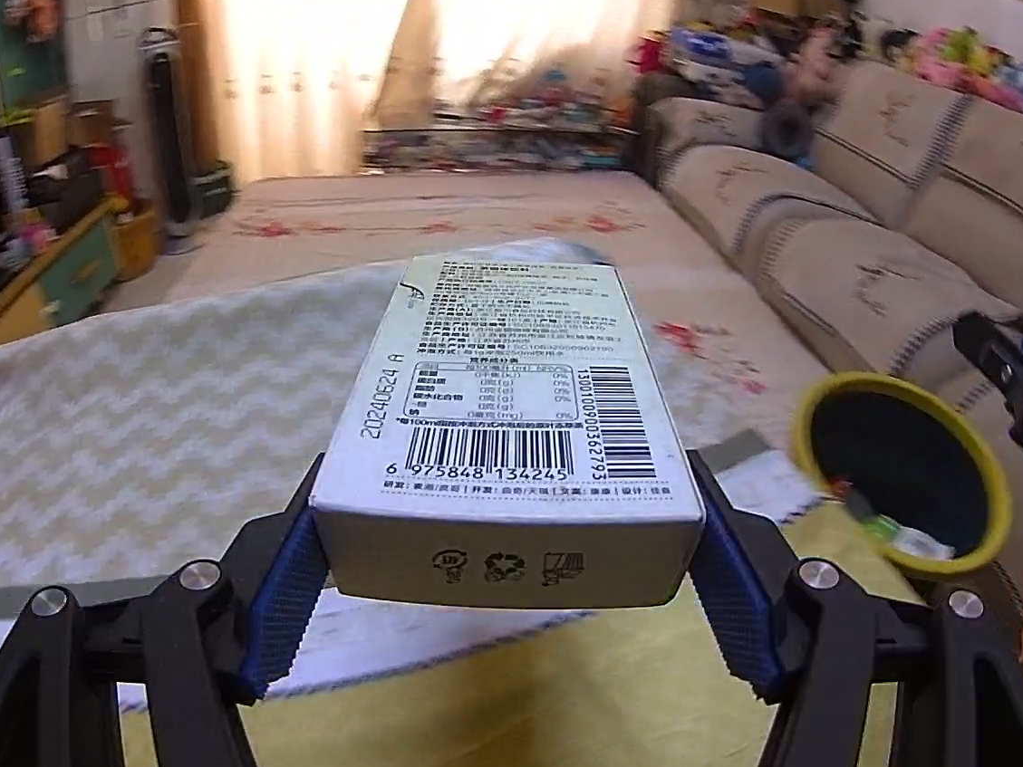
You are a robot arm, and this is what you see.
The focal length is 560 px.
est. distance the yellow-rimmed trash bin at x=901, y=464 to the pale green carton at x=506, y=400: 539 millimetres
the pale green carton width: 69 millimetres
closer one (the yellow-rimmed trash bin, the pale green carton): the pale green carton
